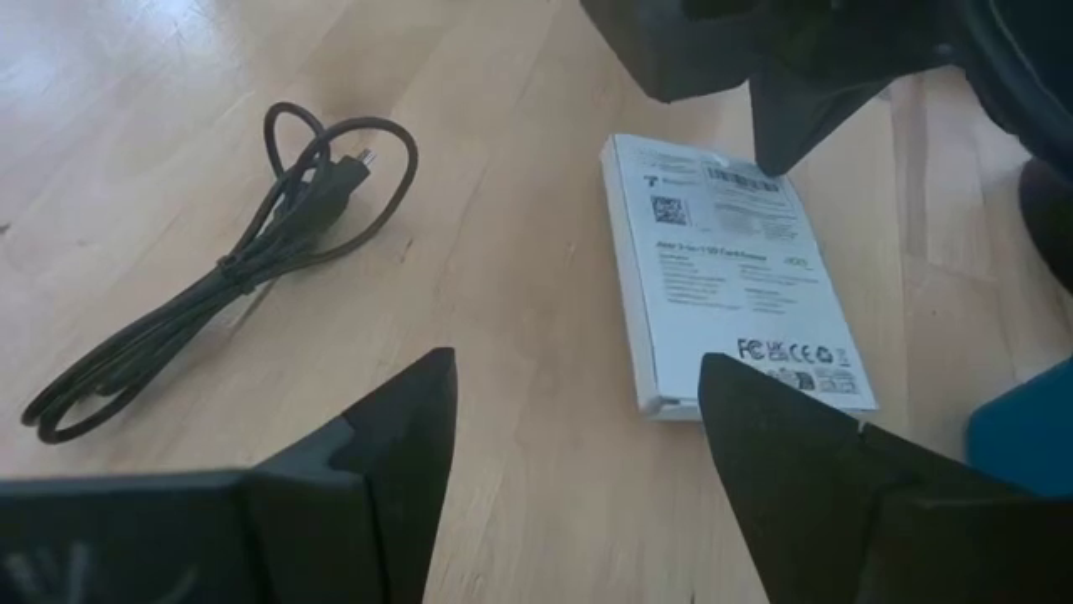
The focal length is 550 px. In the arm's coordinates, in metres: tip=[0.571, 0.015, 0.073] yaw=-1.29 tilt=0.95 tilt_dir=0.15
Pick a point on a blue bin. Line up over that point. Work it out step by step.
Blue bin: pixel (1018, 437)
Spot straight below the gripper: (527, 484)
Error right in the picture ≈ 0.163 m
Error up in the picture ≈ 0.016 m
Picture right, in the arm's axes = (cos(yaw), sin(yaw)) = (cos(-1.29), sin(-1.29)) = (0.277, -0.961)
Picture up, in the arm's axes = (-sin(yaw), cos(yaw)) = (0.961, 0.277)
Move = error right × picture right + error up × picture up = 0.163 × (0.277, -0.961) + 0.016 × (0.961, 0.277) = (0.061, -0.152) m
Target = tip + move = (0.571, 0.015) + (0.061, -0.152) = (0.632, -0.137) m
Length of the move = √(0.061² + (-0.152)²) = 0.164 m
Lined up already (within 0.02 m)? 0.164 ≥ 0.02, so no
